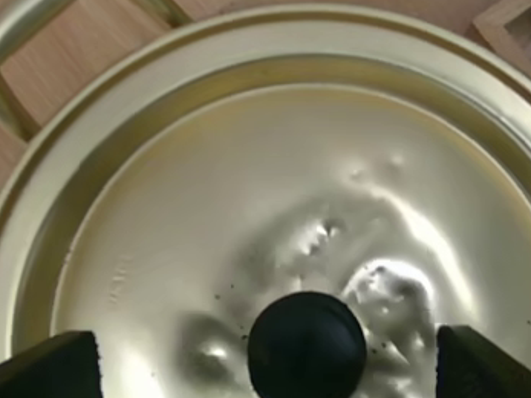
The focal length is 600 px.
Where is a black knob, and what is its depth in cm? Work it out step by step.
Location: (306, 355)
Opposite edges: (247, 355), (366, 355)
Size in the image = 366 − 247 = 119 px
Physical size ≈ 2.5 cm
Depth = focal length × physical size / size in the image = 600 × 2.5 / 119 = 12.6 cm
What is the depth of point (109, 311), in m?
0.151
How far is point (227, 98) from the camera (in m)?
0.156
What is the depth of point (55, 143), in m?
0.149
